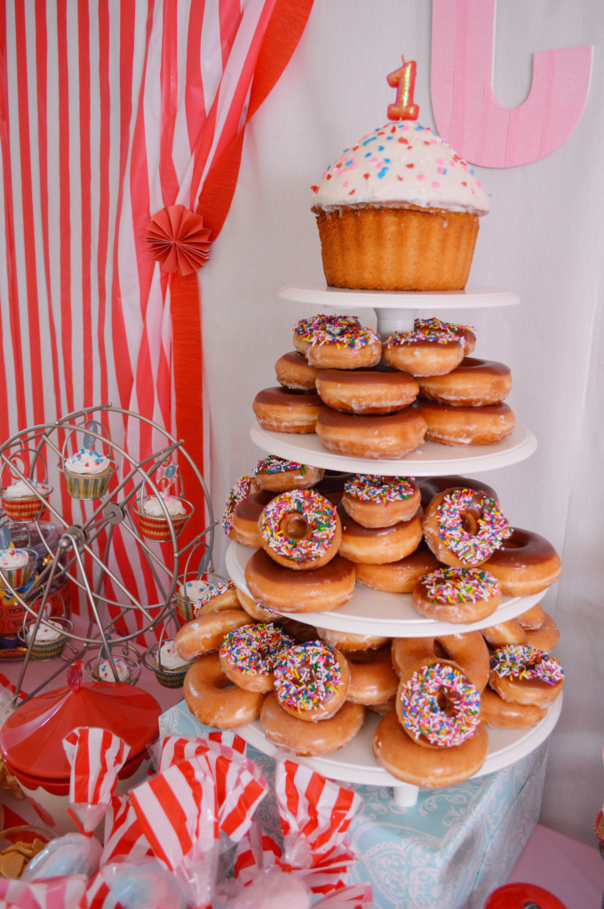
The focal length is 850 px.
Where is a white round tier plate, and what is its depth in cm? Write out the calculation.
Pixel: (377, 774)
Edges: (249, 742), (552, 731)
Span in the image = √((552 - 249)² + (742 - 731)²) = 303 px
Physical span ≈ 28.7 cm
Distance from the camera = focal length · physical span / span in the image = 850 · 28.7 / 303 = 80.5 cm
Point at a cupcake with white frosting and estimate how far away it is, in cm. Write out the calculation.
Pixel: (400, 213)
Edges: (329, 284), (456, 154)
Span in the image = √((456 - 329)² + (284 - 154)²) = 182 px
Physical span ≈ 17.0 cm
Distance from the camera = focal length · physical span / span in the image = 850 · 17.0 / 182 = 79.4 cm
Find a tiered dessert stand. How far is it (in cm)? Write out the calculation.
Pixel: (398, 604)
Edges: (393, 296), (405, 804)
Span in the image = √((405 - 393)² + (804 - 296)²) = 508 px
Physical span ≈ 47.3 cm
Distance from the camera = focal length · physical span / span in the image = 850 · 47.3 / 508 = 79.1 cm
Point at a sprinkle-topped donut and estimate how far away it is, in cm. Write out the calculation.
Pixel: (464, 527)
Edges: (424, 523), (512, 531)
Span in the image = √((512 - 424)² + (531 - 523)²) = 88 px
Physical span ≈ 8.5 cm
Distance from the camera = focal length · physical span / span in the image = 850 · 8.5 / 88 = 82.1 cm
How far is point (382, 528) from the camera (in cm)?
83.0
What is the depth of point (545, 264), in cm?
97.2
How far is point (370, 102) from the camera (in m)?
1.072
